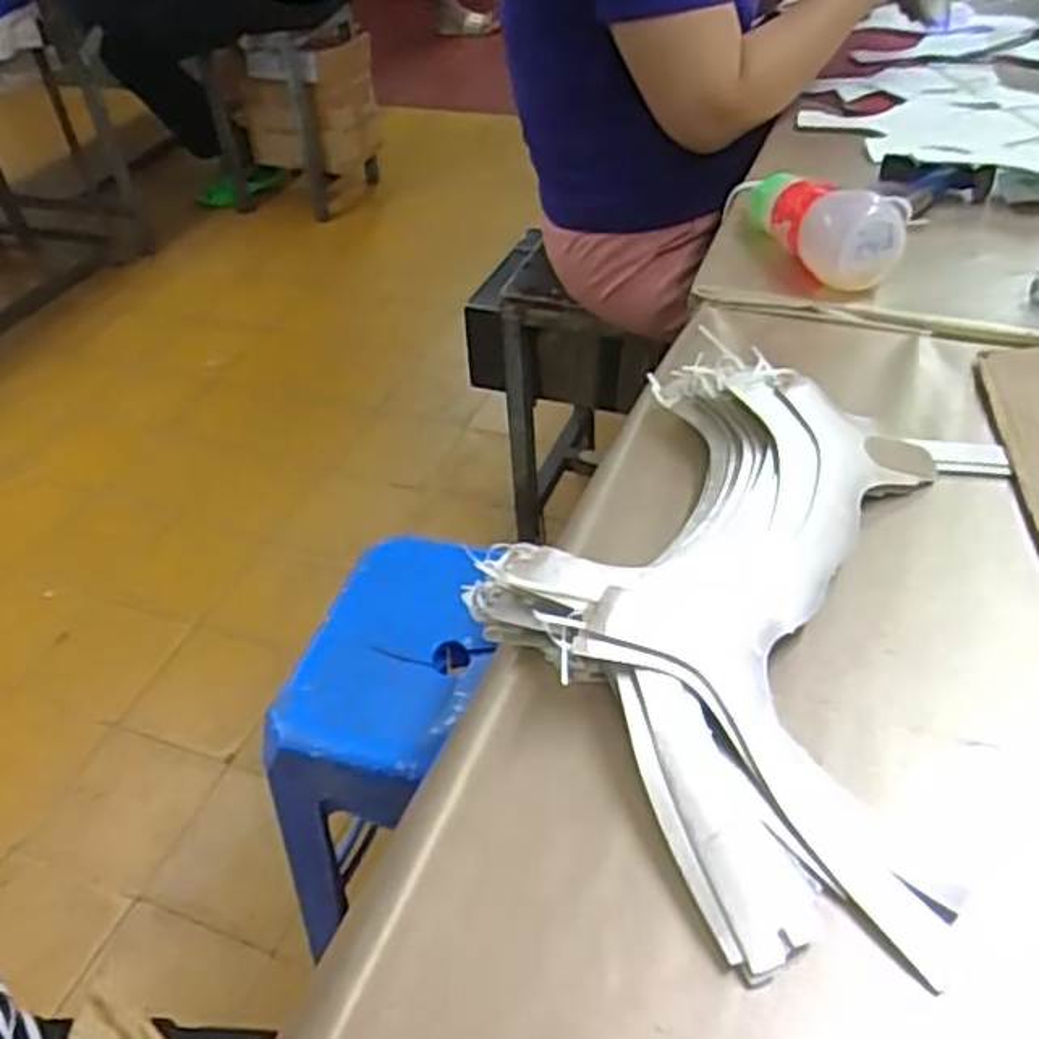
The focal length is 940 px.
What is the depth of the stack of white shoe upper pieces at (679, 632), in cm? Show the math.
Edge pixels: (464, 591), (943, 976)
Real size ≈ 30.0 cm
Size in the image = sqrt((943 - 464)^2 + (976 - 591)^2) = 615 px
Depth = focal length * real size / size in the image = 940 * 30.0 / 615 = 45.9 cm
